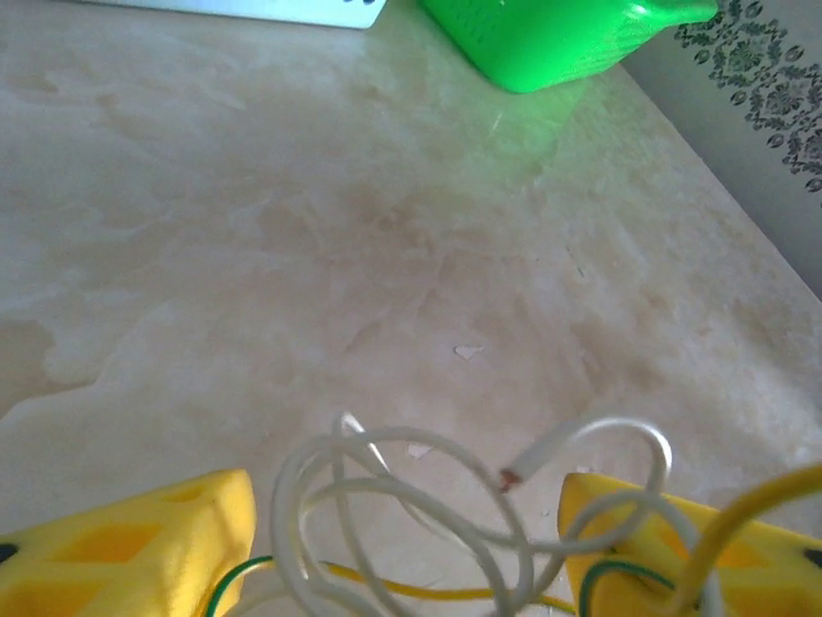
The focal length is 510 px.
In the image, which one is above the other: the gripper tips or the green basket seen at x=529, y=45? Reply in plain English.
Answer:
In the image, the green basket seen at x=529, y=45 is above the gripper tips.
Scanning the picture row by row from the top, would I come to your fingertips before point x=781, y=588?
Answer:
Yes.
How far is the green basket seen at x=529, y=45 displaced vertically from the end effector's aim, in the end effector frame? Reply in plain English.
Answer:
8.4 cm up in the wrist view.
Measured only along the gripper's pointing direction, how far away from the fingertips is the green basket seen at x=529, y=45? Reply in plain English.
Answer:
Estimated 28.5 cm.
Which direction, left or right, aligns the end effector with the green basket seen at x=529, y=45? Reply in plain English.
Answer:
Right, no doubt.
